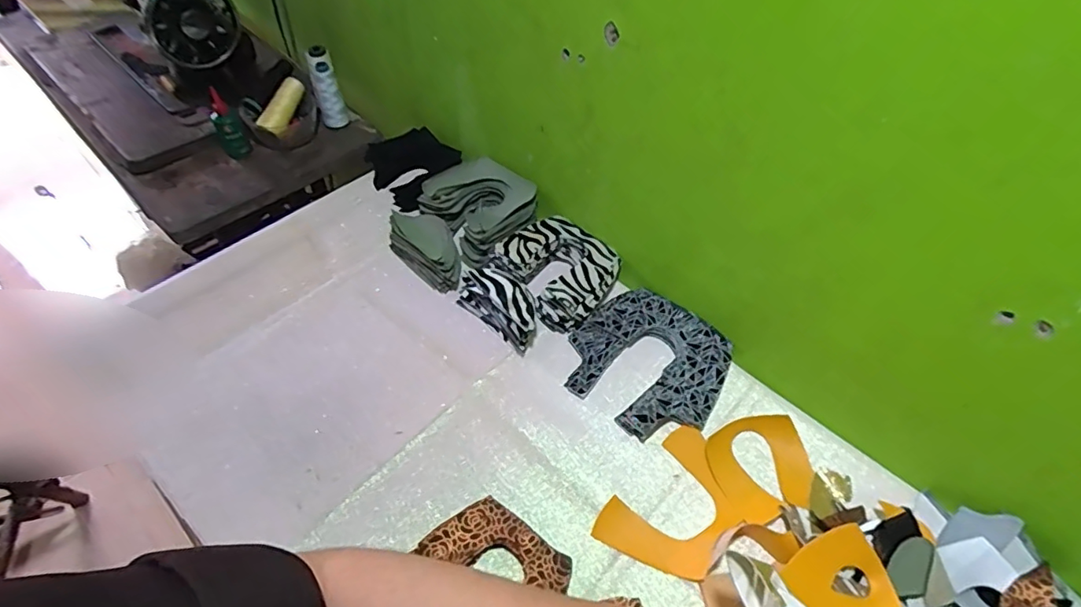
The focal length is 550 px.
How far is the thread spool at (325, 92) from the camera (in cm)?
97.0
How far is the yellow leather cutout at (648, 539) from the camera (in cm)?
60.3
